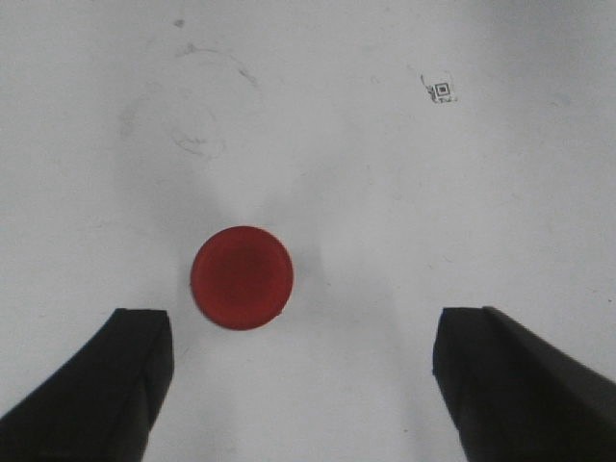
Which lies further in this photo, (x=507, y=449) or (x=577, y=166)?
(x=577, y=166)

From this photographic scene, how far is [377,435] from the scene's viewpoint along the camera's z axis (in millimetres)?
241

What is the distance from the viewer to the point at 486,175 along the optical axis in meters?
0.272

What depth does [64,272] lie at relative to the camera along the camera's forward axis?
0.244 metres

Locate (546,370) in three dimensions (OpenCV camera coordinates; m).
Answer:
(0.042, 0.027, 0.084)

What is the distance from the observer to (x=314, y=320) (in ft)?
0.820

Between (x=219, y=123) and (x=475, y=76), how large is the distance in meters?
0.152

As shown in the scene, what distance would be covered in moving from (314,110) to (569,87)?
0.154 meters

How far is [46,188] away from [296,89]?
0.144m

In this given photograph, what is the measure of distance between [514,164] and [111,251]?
8.94 inches

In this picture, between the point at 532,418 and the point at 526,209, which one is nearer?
the point at 532,418

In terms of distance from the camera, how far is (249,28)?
0.277m

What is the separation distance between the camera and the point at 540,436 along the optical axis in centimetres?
7.6

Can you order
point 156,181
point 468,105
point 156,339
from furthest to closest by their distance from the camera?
point 468,105, point 156,181, point 156,339

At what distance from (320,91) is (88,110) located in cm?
12.8

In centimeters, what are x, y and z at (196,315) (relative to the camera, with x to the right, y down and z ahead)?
(-5.6, 5.1, 24.6)

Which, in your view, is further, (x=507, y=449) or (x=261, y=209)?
(x=261, y=209)

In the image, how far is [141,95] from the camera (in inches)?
10.40

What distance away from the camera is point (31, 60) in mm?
261

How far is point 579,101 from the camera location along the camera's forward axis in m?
0.285

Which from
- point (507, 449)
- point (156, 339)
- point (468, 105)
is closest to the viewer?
point (507, 449)

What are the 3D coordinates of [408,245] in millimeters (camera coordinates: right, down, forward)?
(56, 16, 262)
